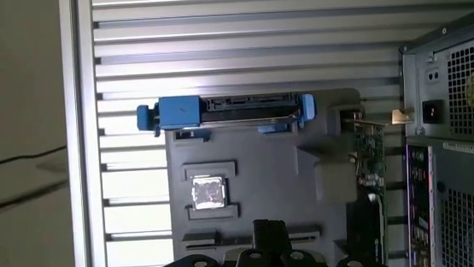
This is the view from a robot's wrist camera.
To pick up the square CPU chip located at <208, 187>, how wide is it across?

Around 0.035 meters.

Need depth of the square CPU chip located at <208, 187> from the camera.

Around 0.359 meters.

